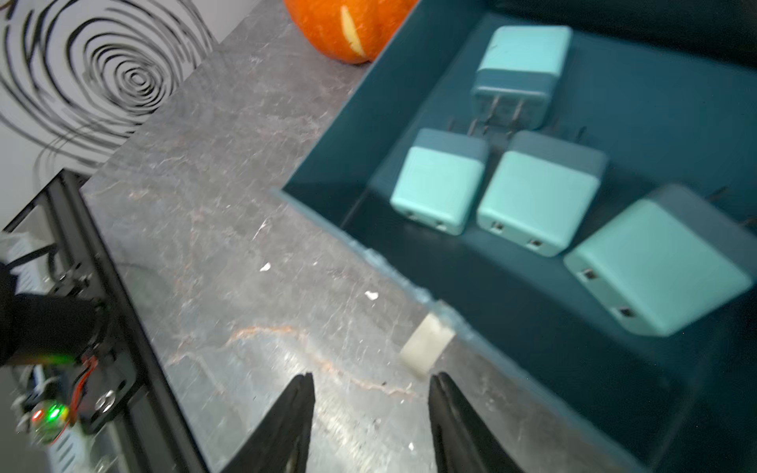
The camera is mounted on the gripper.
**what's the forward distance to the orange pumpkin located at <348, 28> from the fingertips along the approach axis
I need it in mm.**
256 millimeters.

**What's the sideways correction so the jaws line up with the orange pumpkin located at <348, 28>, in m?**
0.025 meters to the left.

